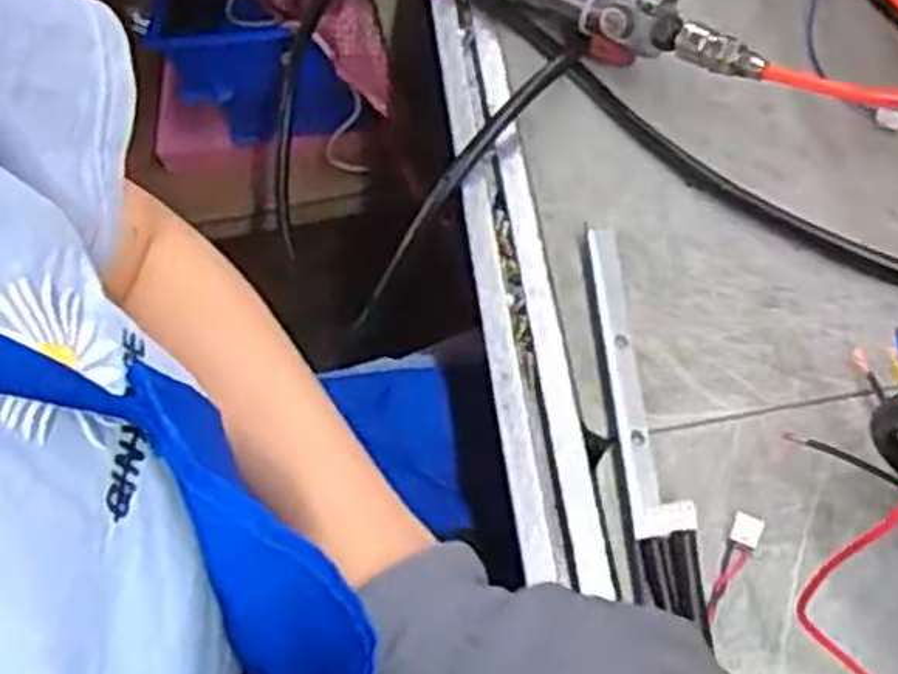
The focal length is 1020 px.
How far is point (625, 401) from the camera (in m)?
0.523
